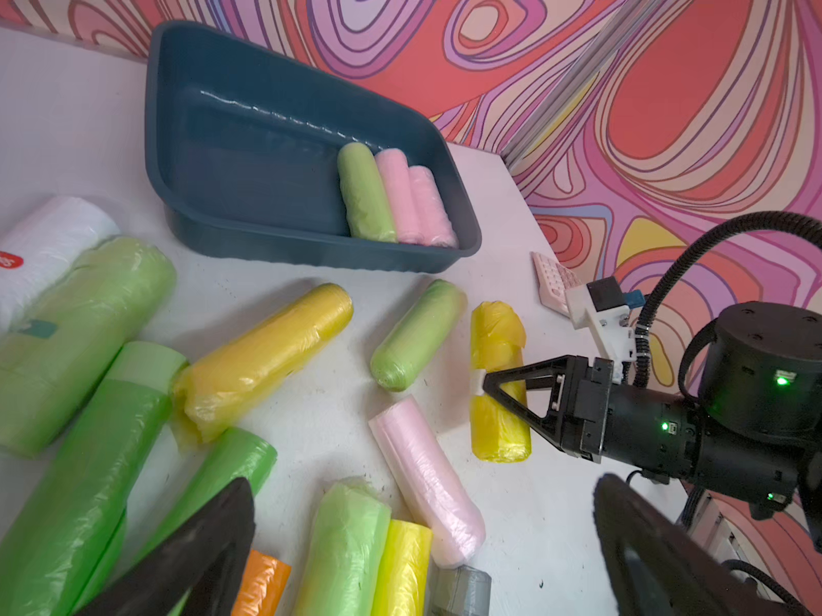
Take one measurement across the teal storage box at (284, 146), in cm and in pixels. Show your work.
Real span ≈ 36.6 cm
Endpoints: (144, 134), (454, 161)
Span in the image = √((454 - 144)² + (161 - 134)²) = 311 px
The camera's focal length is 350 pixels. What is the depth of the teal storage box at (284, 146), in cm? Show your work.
Distance from the camera = focal length × real span / span in the image = 350 × 36.6 / 311 = 41.2 cm
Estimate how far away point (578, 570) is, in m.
0.381
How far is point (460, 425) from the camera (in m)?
0.387
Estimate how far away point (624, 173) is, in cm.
64.8
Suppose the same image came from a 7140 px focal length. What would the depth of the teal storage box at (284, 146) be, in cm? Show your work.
Distance from the camera = focal length × real span / span in the image = 7140 × 36.6 / 311 = 840.3 cm
